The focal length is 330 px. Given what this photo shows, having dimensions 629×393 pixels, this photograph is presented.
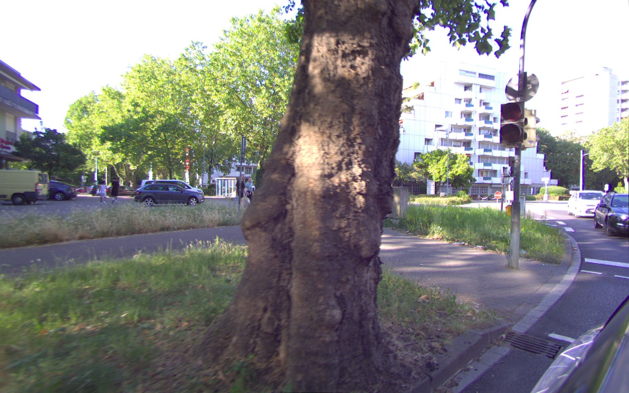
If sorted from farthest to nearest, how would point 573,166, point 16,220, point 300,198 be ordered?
point 573,166, point 16,220, point 300,198

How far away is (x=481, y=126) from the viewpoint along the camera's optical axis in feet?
219

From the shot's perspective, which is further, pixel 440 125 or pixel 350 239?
pixel 440 125

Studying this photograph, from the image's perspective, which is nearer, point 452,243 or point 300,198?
point 300,198

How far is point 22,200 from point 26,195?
0.42 meters

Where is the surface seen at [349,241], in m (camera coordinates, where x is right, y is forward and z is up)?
(1.01, 8.39, -1.21)

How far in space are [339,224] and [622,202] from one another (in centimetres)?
1158

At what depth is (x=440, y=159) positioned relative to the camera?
5428cm

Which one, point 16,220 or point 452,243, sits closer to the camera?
point 16,220

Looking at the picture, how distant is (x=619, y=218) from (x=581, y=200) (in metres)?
8.87

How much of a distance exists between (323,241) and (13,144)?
110 ft

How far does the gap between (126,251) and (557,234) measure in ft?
35.0

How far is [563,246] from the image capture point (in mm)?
7606

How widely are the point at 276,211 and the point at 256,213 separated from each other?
15 centimetres

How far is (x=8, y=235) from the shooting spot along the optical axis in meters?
6.83

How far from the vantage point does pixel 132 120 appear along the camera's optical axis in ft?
115

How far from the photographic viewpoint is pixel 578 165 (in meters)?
75.4

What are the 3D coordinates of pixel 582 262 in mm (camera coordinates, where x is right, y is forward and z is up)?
(5859, 7006, -1451)

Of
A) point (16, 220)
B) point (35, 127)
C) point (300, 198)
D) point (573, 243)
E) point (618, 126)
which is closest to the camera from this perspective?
point (300, 198)

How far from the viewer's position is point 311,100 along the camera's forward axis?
2.46 metres

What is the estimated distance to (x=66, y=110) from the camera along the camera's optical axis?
67.9 m

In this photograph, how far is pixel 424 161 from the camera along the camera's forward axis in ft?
190

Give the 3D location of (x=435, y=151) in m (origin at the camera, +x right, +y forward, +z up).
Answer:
(22.35, 58.05, 7.13)
